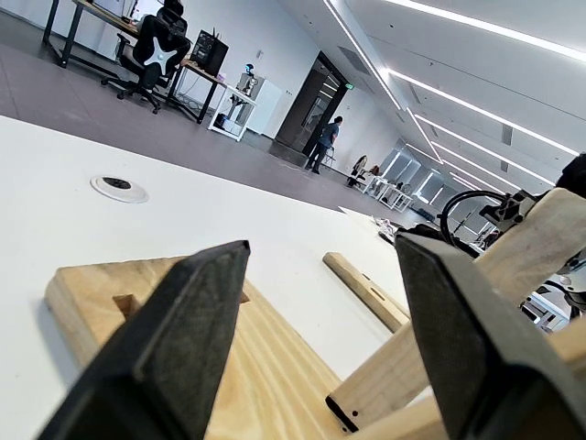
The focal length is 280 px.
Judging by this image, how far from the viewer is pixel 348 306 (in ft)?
1.42

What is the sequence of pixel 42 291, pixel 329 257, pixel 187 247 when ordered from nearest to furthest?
pixel 42 291, pixel 187 247, pixel 329 257

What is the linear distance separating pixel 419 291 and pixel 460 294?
0.02m

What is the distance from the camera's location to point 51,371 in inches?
6.18

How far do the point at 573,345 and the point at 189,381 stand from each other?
10.7 centimetres

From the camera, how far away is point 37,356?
15.8 cm

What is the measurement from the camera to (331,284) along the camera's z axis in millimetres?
471

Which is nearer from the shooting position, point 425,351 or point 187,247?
point 425,351

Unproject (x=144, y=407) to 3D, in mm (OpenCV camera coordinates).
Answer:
(-31, 32, 52)

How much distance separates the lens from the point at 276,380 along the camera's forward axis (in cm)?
20.6

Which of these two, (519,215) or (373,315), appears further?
(373,315)

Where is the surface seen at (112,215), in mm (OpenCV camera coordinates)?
(-218, -20, 306)

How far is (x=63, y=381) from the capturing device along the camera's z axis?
0.16 meters

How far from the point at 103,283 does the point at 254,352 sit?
0.385 ft

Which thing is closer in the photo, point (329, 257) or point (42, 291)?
point (42, 291)

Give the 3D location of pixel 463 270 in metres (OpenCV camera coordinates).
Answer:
(0.036, 0.009, 0.066)

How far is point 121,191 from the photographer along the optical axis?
348 millimetres

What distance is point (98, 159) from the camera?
375mm

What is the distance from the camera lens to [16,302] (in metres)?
0.17

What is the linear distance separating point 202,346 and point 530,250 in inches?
9.05

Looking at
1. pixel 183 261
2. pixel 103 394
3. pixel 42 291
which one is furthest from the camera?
pixel 42 291

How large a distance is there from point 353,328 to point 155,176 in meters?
0.38

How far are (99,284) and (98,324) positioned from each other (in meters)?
0.03
